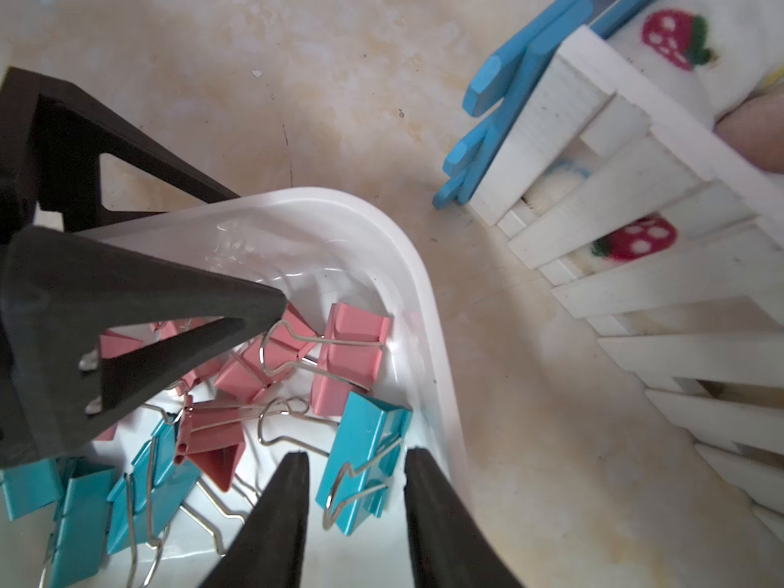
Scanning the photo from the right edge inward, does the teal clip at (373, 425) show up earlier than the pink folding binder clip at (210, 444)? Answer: Yes.
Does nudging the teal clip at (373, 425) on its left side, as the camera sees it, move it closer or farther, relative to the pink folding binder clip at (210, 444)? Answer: Farther.
